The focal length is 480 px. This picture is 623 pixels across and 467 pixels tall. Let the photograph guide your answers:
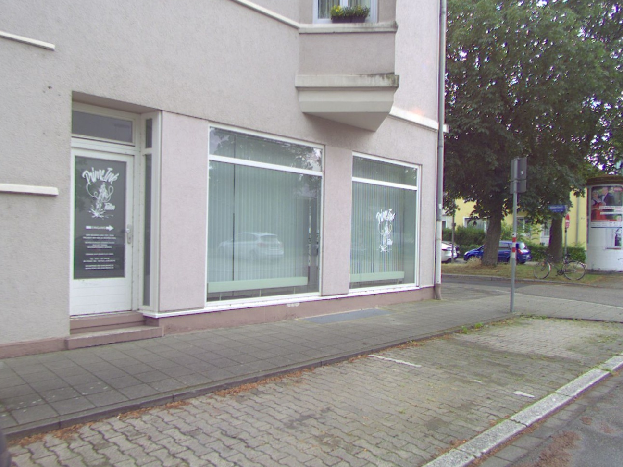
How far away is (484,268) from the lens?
73.9 ft

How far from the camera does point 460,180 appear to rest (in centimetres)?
2385

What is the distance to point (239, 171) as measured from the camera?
7691mm

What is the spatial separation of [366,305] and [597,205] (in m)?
16.9

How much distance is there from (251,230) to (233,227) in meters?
0.35

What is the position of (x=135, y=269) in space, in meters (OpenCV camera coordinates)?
(-2.43, 0.48, 6.34)

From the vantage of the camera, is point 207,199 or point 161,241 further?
point 207,199

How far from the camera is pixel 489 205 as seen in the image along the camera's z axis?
873 inches

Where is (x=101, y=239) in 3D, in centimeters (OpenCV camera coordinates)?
(-279, 7, 603)

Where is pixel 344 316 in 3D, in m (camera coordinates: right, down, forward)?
(0.57, 1.40, 8.48)

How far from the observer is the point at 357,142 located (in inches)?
367

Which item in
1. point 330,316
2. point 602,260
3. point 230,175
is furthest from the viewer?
point 602,260

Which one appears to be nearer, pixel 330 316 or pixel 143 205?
pixel 143 205

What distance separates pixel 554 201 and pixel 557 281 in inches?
144

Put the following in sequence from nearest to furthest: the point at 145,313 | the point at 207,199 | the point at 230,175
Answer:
the point at 145,313 < the point at 207,199 < the point at 230,175

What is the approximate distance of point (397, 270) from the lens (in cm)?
1086

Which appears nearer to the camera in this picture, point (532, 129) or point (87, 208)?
point (87, 208)

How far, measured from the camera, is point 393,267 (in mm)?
10990

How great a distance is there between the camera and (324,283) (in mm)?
8725

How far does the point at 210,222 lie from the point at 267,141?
1798 mm

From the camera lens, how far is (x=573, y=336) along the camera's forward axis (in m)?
7.86

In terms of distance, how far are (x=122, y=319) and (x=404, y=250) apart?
7.07 m

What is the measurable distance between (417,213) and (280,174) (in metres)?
4.03
